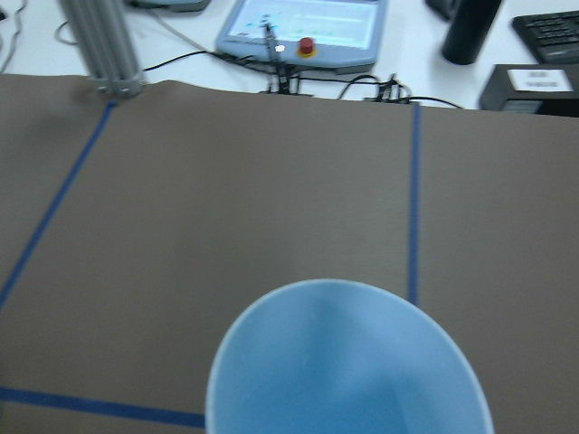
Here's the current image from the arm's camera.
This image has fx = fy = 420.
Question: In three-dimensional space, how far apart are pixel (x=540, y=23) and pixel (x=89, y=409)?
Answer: roughly 37.6 inches

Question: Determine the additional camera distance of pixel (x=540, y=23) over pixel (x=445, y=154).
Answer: roughly 11.6 inches

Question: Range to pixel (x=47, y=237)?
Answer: roughly 17.3 inches

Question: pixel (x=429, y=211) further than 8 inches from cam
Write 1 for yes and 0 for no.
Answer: 1

